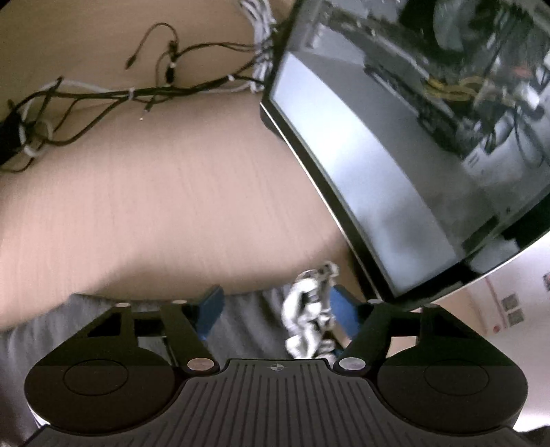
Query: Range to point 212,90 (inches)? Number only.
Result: 14.6
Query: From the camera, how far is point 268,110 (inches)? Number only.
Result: 14.0
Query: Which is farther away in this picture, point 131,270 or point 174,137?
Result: point 174,137
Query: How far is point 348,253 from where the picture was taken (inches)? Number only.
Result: 11.4
